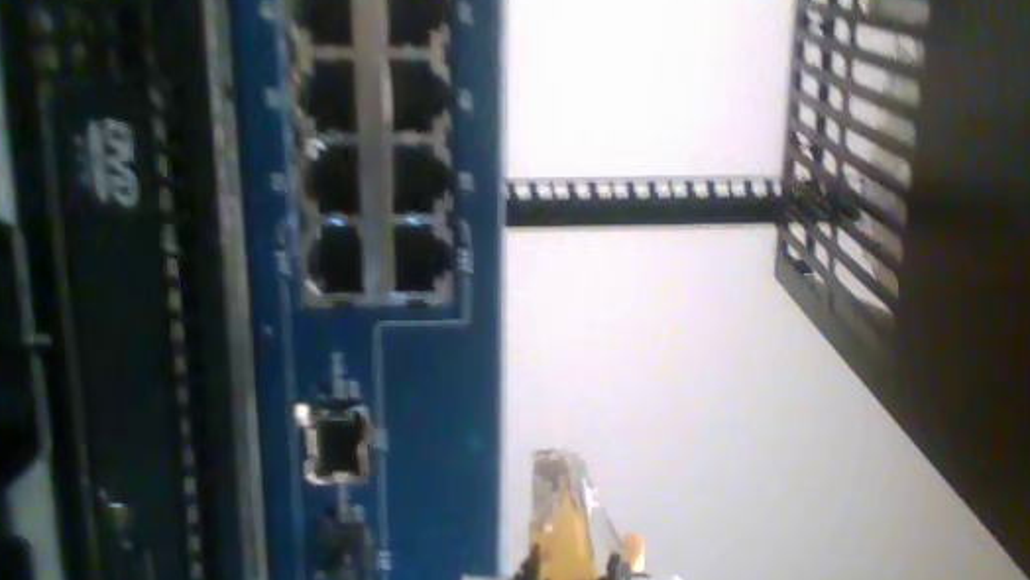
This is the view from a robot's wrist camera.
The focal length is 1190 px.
would the port at (335, 427) be more than 3 centimeters across
True or false? False
depth from camera for the port at (335, 427)
Round it. 21 centimeters
